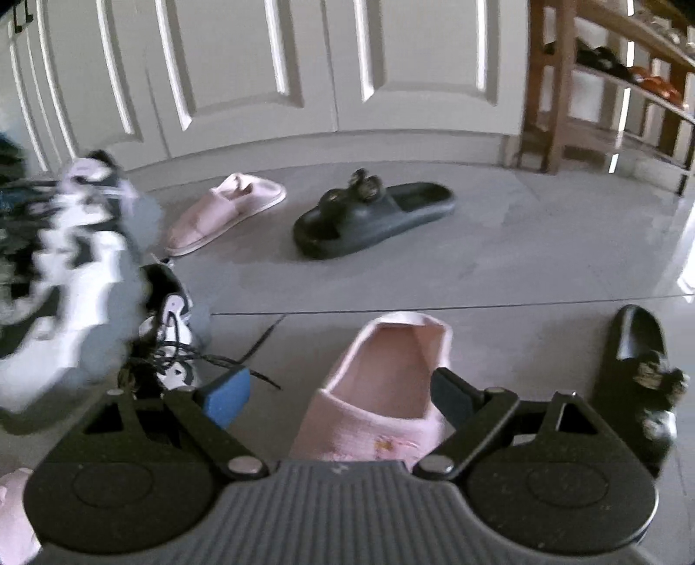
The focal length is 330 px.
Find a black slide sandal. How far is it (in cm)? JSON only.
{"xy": [351, 218], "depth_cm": 40.8}
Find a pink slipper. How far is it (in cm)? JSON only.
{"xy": [203, 226], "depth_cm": 46.5}
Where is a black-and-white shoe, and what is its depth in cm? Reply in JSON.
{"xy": [73, 285], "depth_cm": 12.4}
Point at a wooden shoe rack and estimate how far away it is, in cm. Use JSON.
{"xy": [548, 132], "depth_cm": 55.8}
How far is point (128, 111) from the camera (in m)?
0.528
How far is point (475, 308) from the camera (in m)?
0.351
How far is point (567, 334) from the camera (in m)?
0.311
